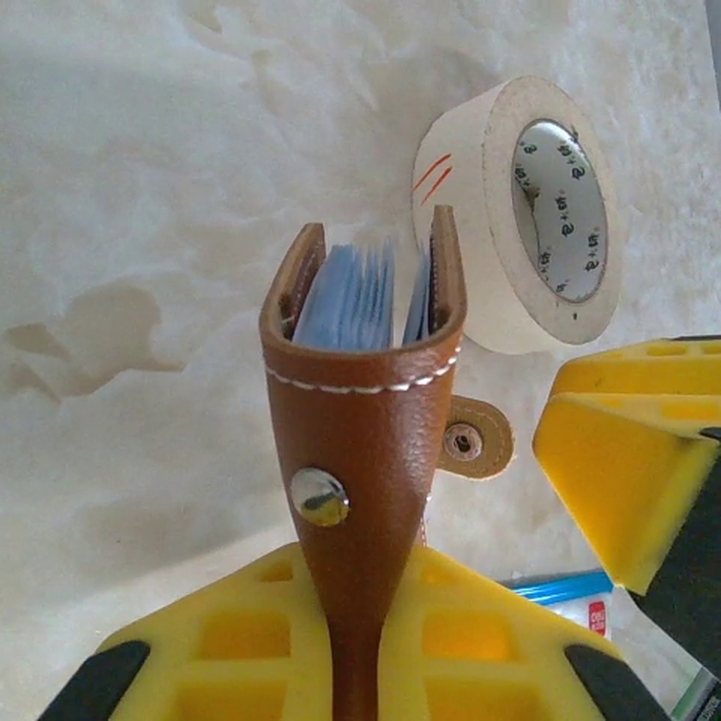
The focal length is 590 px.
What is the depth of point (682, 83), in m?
0.48
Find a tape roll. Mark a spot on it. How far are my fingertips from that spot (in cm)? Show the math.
Where the fingertips would meet: pixel (355, 581), depth ≈ 9.4 cm
Tape roll: pixel (538, 296), depth ≈ 23.5 cm
Forward = object depth − fingertip depth = 23.5 − 9.4 = 14.1 cm
Right of the fingertips ≈ 7.4 cm
Down from the fingertips ≈ -6.2 cm
Total distance = √(forward² + right² + down²) = √(14.1² + 7.4² + (-6.2)²) = 17.1 cm
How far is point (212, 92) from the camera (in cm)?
18.6
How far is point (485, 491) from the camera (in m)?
0.26
